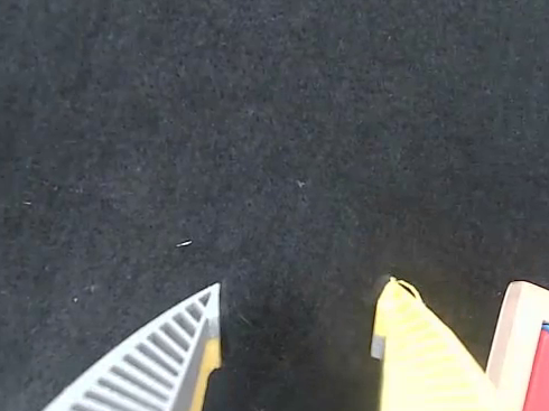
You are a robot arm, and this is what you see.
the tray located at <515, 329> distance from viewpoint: 16 centimeters
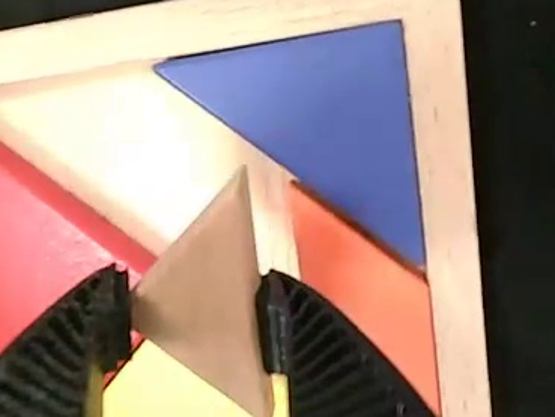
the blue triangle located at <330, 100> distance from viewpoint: 14 centimeters
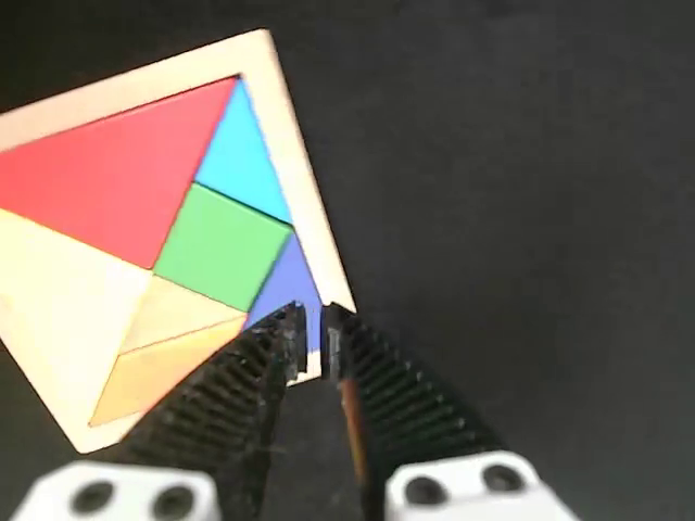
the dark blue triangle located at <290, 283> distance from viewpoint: 19 centimeters
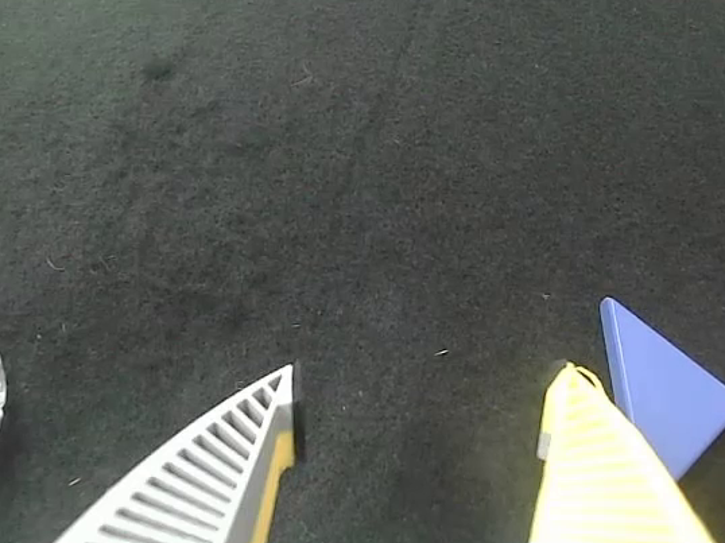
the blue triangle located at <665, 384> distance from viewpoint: 18 centimeters
